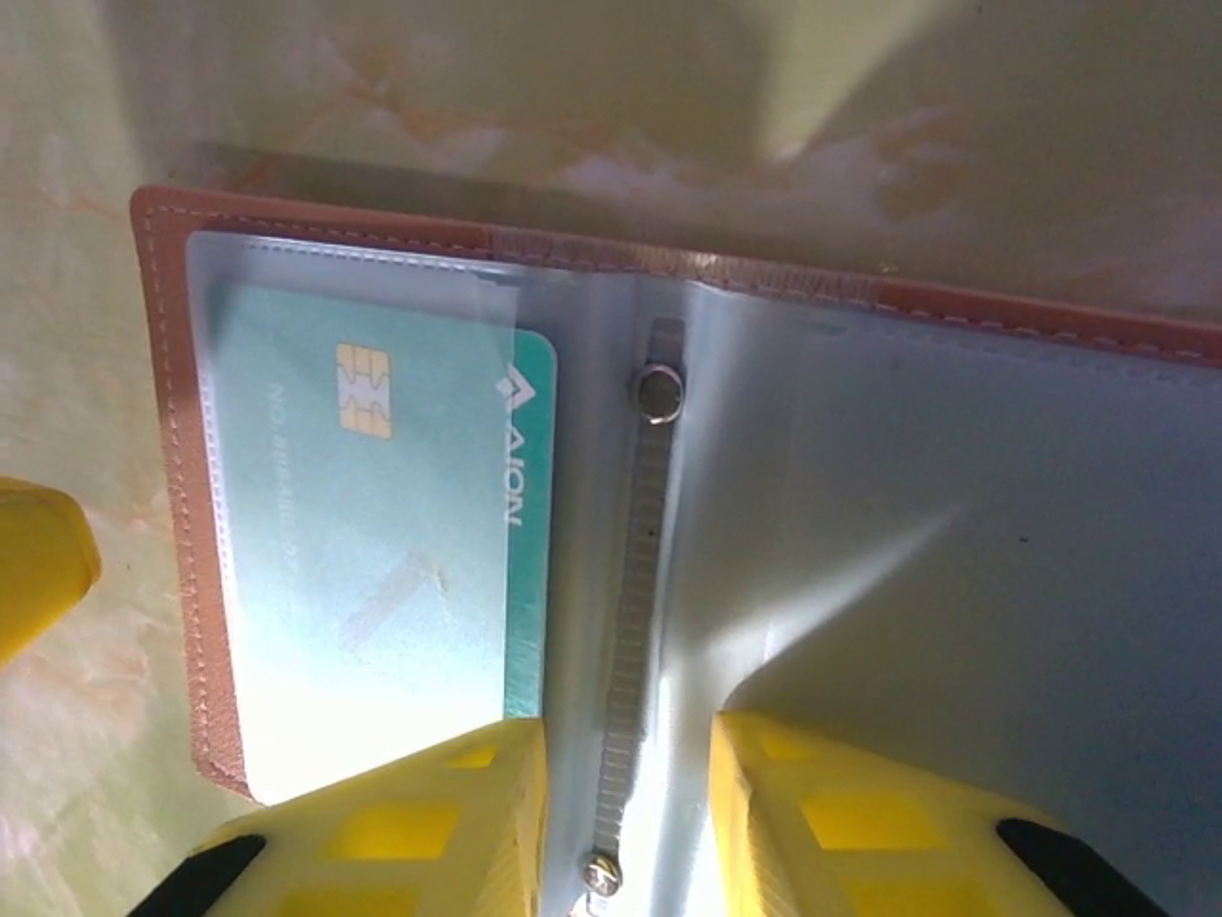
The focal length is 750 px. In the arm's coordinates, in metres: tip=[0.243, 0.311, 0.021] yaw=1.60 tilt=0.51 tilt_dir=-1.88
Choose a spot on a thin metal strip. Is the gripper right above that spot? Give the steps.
Thin metal strip: pixel (640, 575)
Going straight down, the gripper lands at: (646, 729)
Offset right in the picture ≈ 0.000 m
Offset up in the picture ≈ 0.022 m
Picture right, in the arm's axes = (cos(yaw), sin(yaw)) = (cos(1.60), sin(1.60)) = (-0.029, 1.000)
Picture up, in the arm's axes = (-sin(yaw), cos(yaw)) = (-1.000, -0.029)
Move = offset right · picture right + offset up · picture up = 0.000 · (-0.029, 1.000) + 0.022 · (-1.000, -0.029) = (-0.022, -0.001) m
New position = tip + move = (0.243, 0.311) + (-0.022, -0.001) = (0.221, 0.310) m
Length of the move = √((-0.022)² + (-0.001)²) = 0.022 m
Lined up (within 0.02 m)? 0.022 ≥ 0.02, so no
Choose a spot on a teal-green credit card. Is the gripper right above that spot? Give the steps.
Teal-green credit card: pixel (382, 554)
Going straight down, the gripper lands at: (646, 729)
Offset right in the picture ≈ -0.033 m
Offset up in the picture ≈ 0.022 m
Picture right, in the arm's axes = (cos(yaw), sin(yaw)) = (cos(1.60), sin(1.60)) = (-0.029, 1.000)
Picture up, in the arm's axes = (-sin(yaw), cos(yaw)) = (-1.000, -0.029)
Move = offset right · picture right + offset up · picture up = -0.033 · (-0.029, 1.000) + 0.022 · (-1.000, -0.029) = (-0.021, -0.034) m
New position = tip + move = (0.243, 0.311) + (-0.021, -0.034) = (0.222, 0.277) m
Length of the move = √((-0.021)² + (-0.034)²) = 0.040 m
Lined up (within 0.02 m)? 0.040 ≥ 0.02, so no
